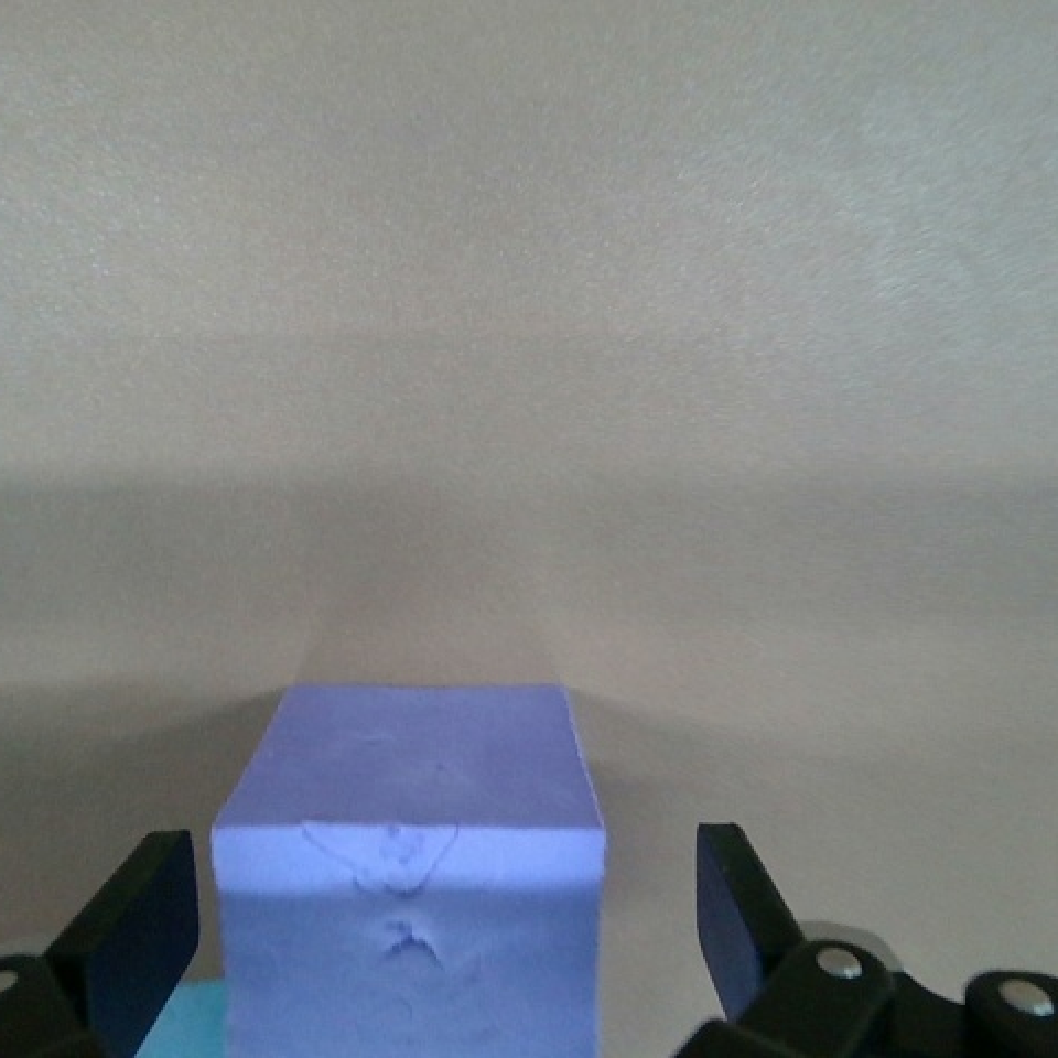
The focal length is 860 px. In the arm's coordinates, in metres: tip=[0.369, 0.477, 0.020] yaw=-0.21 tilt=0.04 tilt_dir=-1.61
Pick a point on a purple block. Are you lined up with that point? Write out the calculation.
Purple block: pixel (406, 862)
Going straight down, the gripper lands at: (447, 842)
Error right in the picture ≈ -0.004 m
Error up in the picture ≈ 0.018 m (as if seen from straight overhead; perspective puts the point's pixel below the landing spot)
Picture right, in the arm's axes = (cos(yaw), sin(yaw)) = (cos(-0.21), sin(-0.21)) = (0.978, -0.208)
Picture up, in the arm's axes = (-sin(yaw), cos(yaw)) = (0.208, 0.978)
Move = error right × picture right + error up × picture up = -0.004 × (0.978, -0.208) + 0.018 × (0.208, 0.978) = (0.000, 0.018) m
New position = tip + move = (0.369, 0.477) + (0.000, 0.018) = (0.369, 0.495) m
Distance to move = √(0.000² + 0.018²) = 0.018 m
Lined up (within 0.02 m)? 0.018 < 0.02, so yes
